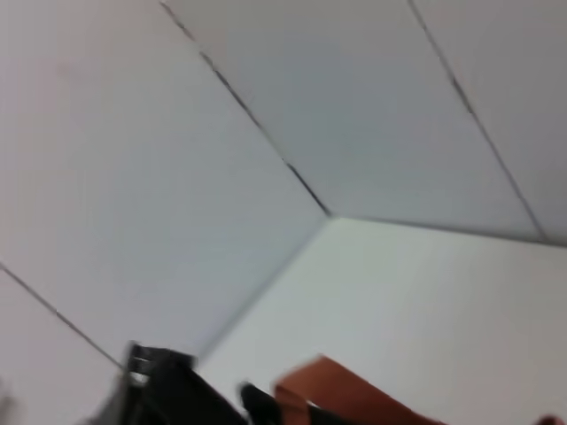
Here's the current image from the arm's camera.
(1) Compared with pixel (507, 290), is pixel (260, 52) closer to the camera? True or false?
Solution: false
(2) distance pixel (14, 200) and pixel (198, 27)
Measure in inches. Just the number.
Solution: 13.7
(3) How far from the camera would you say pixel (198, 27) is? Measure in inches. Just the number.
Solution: 30.5
